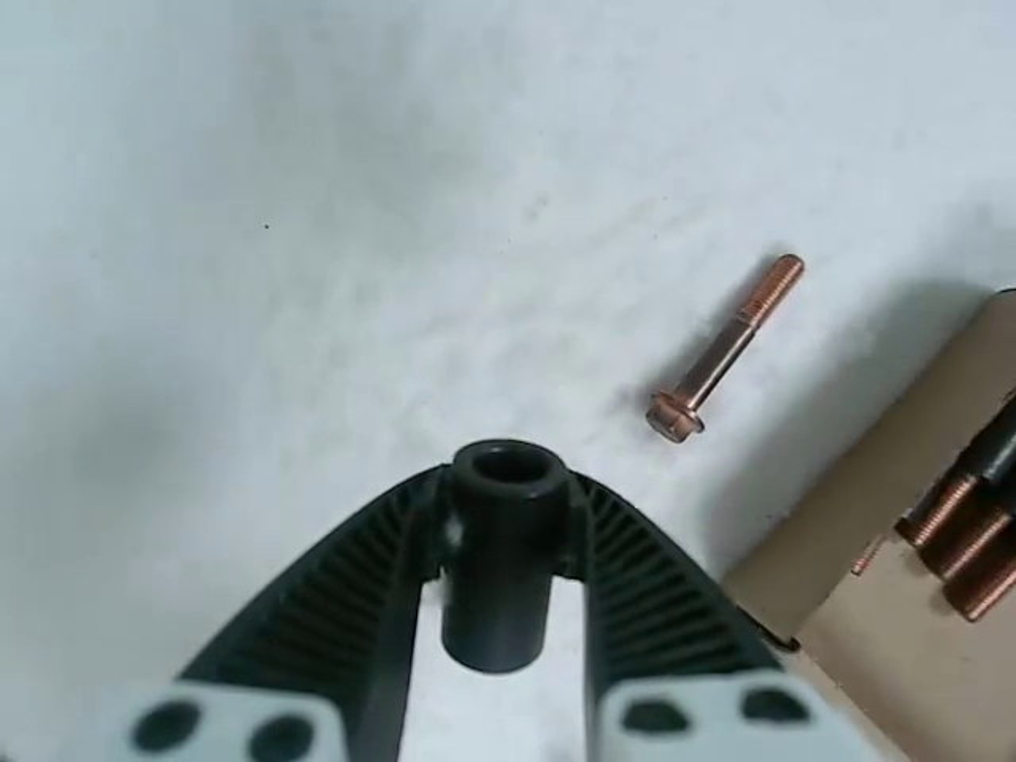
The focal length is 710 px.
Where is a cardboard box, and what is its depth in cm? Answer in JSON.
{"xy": [889, 619], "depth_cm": 25.3}
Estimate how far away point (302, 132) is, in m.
0.229
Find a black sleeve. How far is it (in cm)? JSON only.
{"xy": [504, 550], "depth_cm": 12.1}
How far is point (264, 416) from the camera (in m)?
0.230
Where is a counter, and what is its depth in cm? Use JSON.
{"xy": [316, 192], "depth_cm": 23.0}
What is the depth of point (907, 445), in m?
0.226
